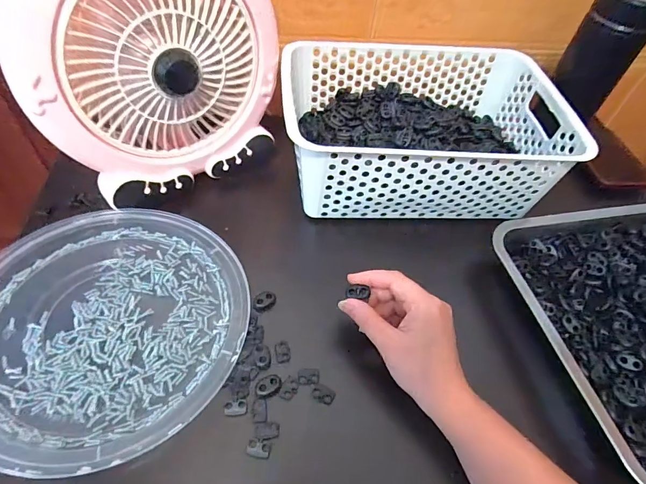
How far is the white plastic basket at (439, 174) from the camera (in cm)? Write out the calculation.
Opposite edges: (287, 136), (593, 138)
True span: about 37.0 cm
Apparent span = sqrt((593 - 287)^2 + (138 - 136)^2) = 306 px
Focal length: about 390 px
Depth = focal length * true span / apparent span = 390 * 37.0 / 306 = 47.2 cm
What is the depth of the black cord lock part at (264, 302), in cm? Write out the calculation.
Opposite edges: (252, 302), (276, 302)
True span: about 2.3 cm
Apparent span = 276 - 252 = 24 px
Depth = focal length * true span / apparent span = 390 * 2.3 / 24 = 37.4 cm
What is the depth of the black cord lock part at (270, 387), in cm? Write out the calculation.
Opposite edges: (255, 386), (281, 386)
True span: about 2.2 cm
Apparent span = 281 - 255 = 26 px
Depth = focal length * true span / apparent span = 390 * 2.2 / 26 = 33.0 cm
